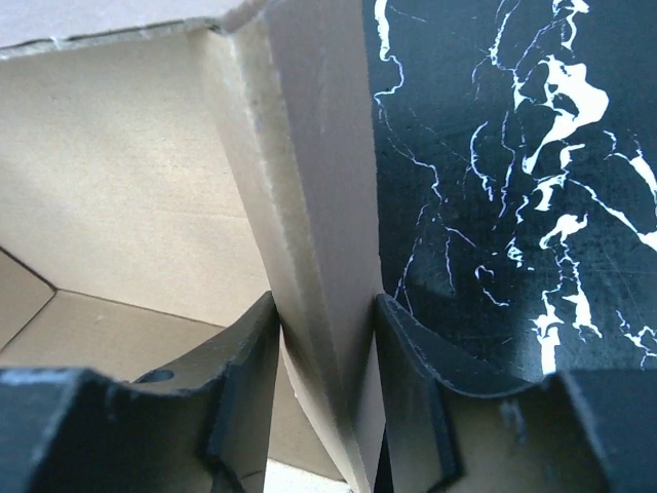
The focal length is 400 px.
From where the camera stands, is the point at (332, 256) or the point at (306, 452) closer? point at (332, 256)
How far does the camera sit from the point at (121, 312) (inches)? 10.5
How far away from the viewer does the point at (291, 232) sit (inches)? 3.6
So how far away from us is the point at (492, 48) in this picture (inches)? 8.1
